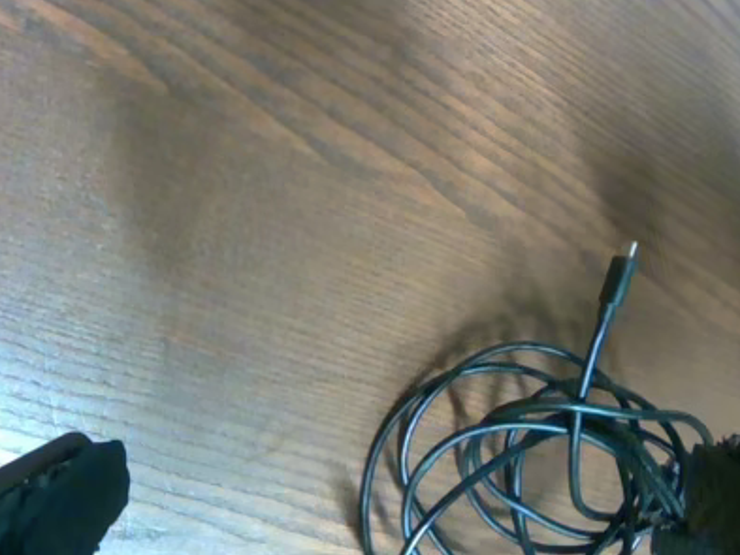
Of point column 134, row 78 and point column 51, row 540, which one is farther from the camera? Tell me briefly.
=> Point column 134, row 78 lies farther out.
Let me know the depth of point column 96, row 484. No need to be exact. Tell me briefly.
=> Estimated at 0.09 m.
How much depth separates point column 8, row 31 from point column 405, row 396? No need to be exact. Tell me briefly.
=> 0.07 m farther.
Judging by depth only, is point column 635, row 66 nearer to the viewer than point column 159, row 23? True or false?
=> false
